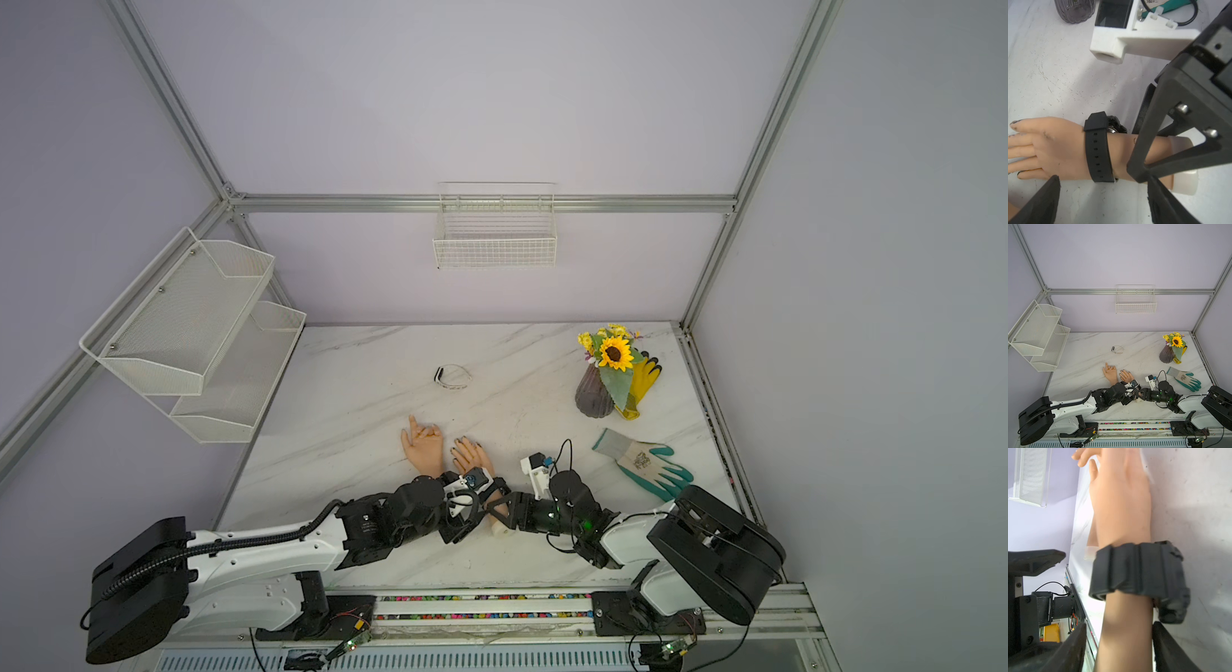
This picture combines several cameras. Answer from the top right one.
Measured at the fingertips, my distance to the black watch at (1096, 152) is 41 mm.
